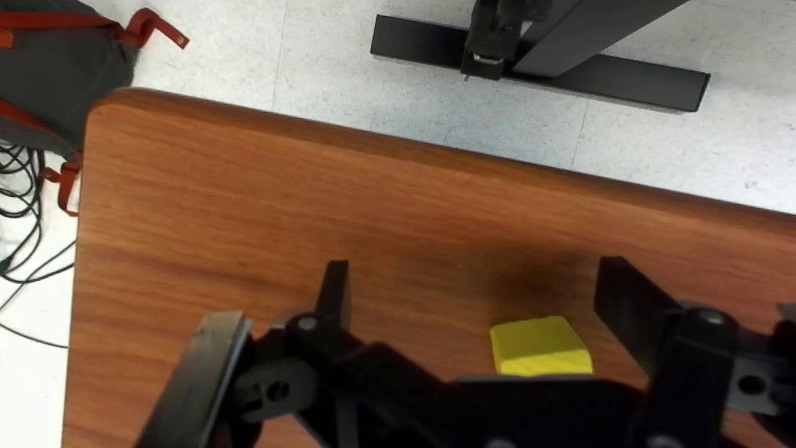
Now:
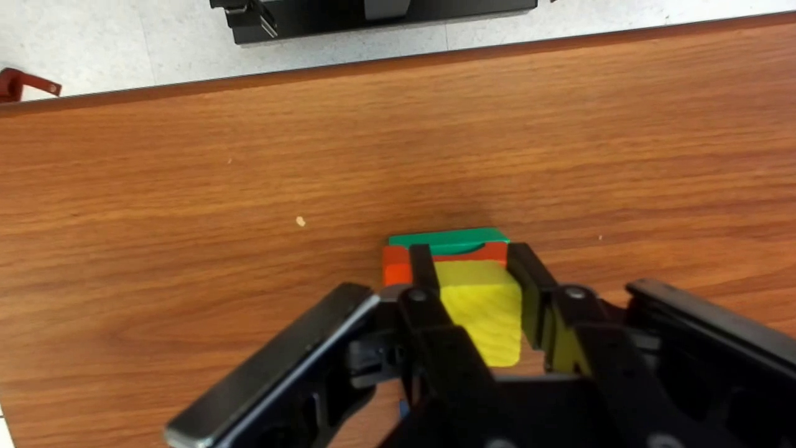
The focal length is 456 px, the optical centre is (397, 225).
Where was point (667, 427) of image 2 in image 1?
on the gripper
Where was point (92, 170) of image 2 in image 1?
[280, 221]
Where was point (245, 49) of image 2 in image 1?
[377, 60]
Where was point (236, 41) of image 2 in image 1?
[371, 50]
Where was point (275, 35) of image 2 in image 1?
[410, 56]
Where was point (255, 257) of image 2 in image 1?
hidden
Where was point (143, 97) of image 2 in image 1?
[379, 153]
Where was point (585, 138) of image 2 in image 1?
out of view
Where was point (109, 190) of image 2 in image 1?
[290, 251]
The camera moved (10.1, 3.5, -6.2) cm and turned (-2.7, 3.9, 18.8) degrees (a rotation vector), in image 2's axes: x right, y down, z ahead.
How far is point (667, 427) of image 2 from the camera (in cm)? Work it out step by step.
Same point in image 1: it moves with the camera, so can't triangulate
Depth ≈ 7.2 cm
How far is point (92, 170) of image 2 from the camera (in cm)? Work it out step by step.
Same point in image 1: (280, 221)
Lens distortion: small
Without the rotation = (280, 221) rotated by (2.7, -3.9, -18.8) degrees = (248, 243)
Disparity in x = 248 - 92 = 156 px
Pixels from centre = 248 - 397 = -149 px
Depth = (focal length × move right - pixels from centre × move ahead) / disparity = (456 × 10.1 - (-149) × (-6.2)) / 156 = (4605.6 - 923.8) / 156 = 3681.8 / 156 = 23.6 cm
